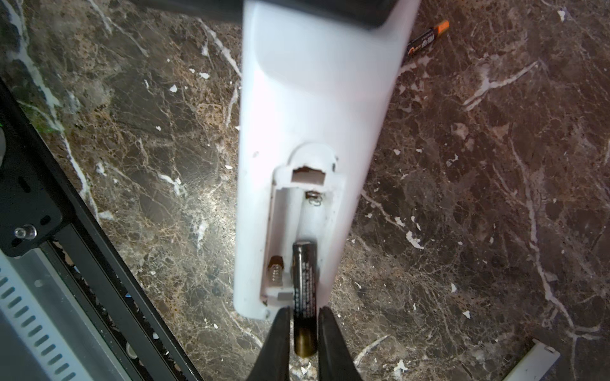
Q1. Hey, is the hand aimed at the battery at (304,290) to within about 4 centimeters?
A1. Yes.

